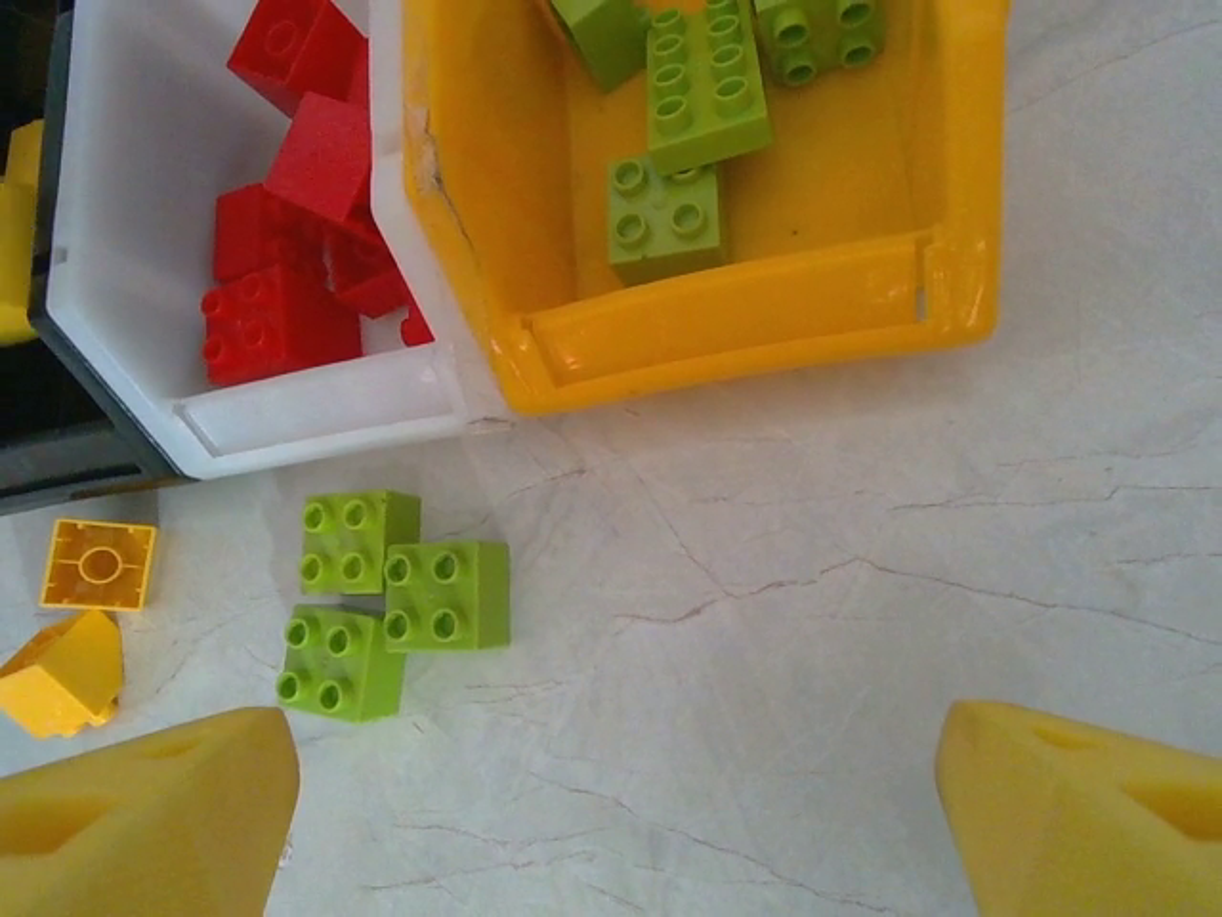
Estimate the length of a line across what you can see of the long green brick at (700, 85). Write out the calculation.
Real span ~ 2.9 cm
Edges: (649, 94), (760, 75)
Span in pixels = sqrt((760 - 649)**2 + (94 - 75)**2) = 113 px
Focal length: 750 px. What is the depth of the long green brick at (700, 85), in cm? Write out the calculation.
Depth = focal length * real span / span in pixels = 750 * 2.9 / 113 = 19.2 cm
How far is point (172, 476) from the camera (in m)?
0.25
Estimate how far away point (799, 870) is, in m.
0.19
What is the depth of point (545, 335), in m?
0.19
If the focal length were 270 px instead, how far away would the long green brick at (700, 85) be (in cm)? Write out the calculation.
Depth = focal length * real span / span in pixels = 270 * 2.9 / 113 = 6.9 cm
